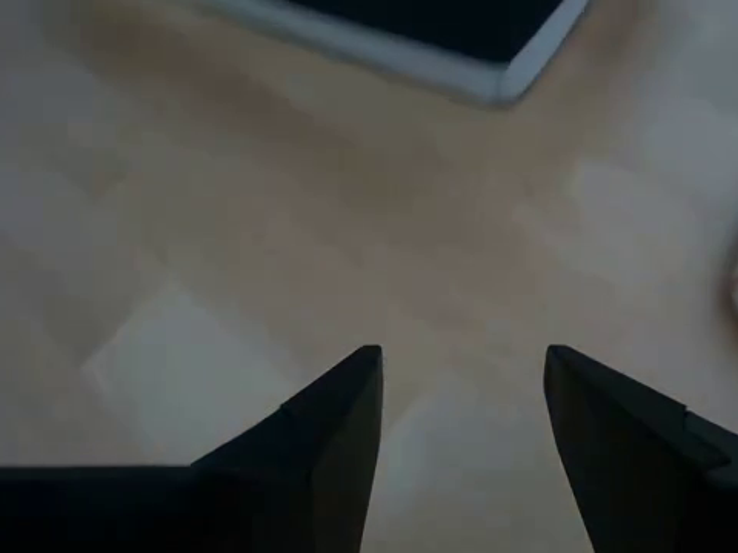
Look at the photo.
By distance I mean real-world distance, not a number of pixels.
range the spot at pixel (537, 401) to the spot at pixel (252, 420)	8.9 cm.
more distant: the spot at pixel (415, 510) or the spot at pixel (664, 117)	The spot at pixel (664, 117).
camera range to the spot at pixel (414, 298)	16.8 cm.
the spot at pixel (252, 420) distance from viewpoint	16.2 cm.
foreground pick, the spot at pixel (372, 122) vs the spot at pixel (537, 401)	The spot at pixel (537, 401).
